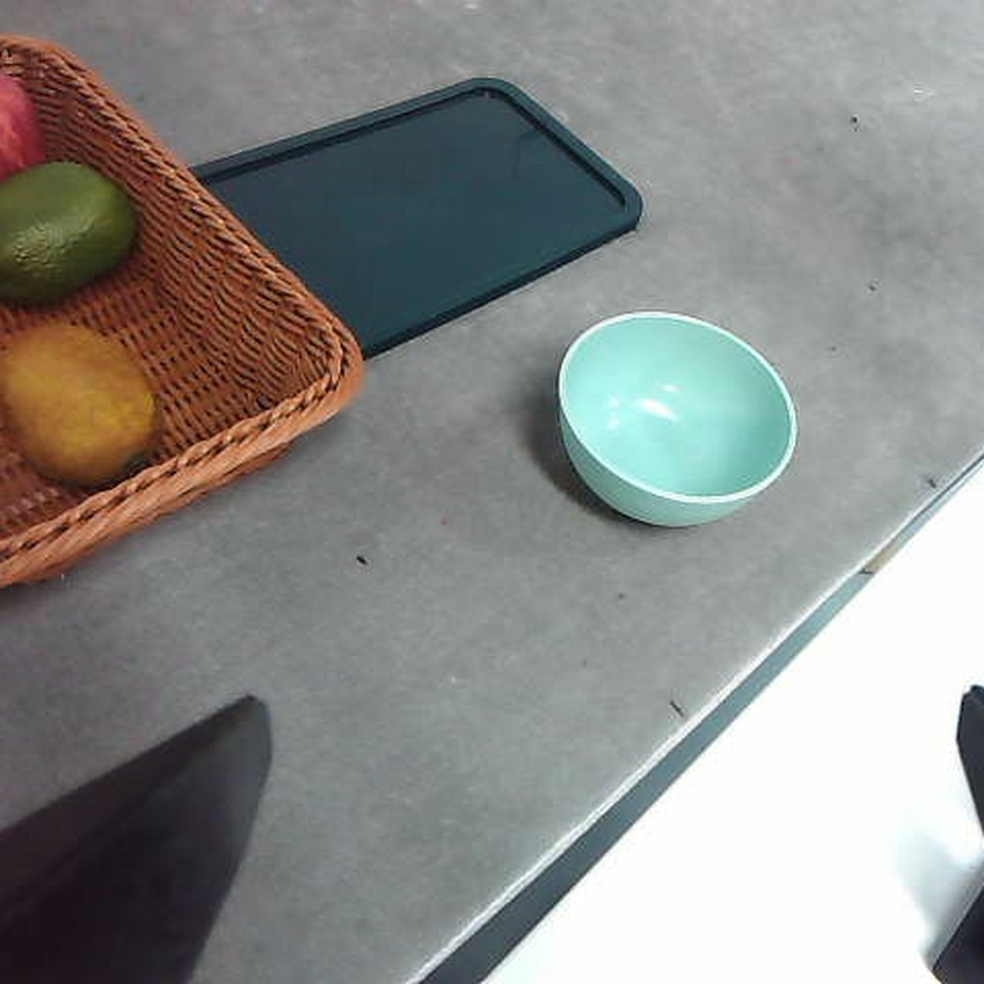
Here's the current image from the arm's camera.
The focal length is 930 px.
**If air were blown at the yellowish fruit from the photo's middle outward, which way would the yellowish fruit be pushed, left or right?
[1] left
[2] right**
1

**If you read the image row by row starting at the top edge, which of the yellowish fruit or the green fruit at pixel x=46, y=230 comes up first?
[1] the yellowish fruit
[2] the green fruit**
2

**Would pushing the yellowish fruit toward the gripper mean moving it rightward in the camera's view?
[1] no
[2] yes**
2

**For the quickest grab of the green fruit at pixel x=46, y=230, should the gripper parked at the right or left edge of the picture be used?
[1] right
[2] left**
2

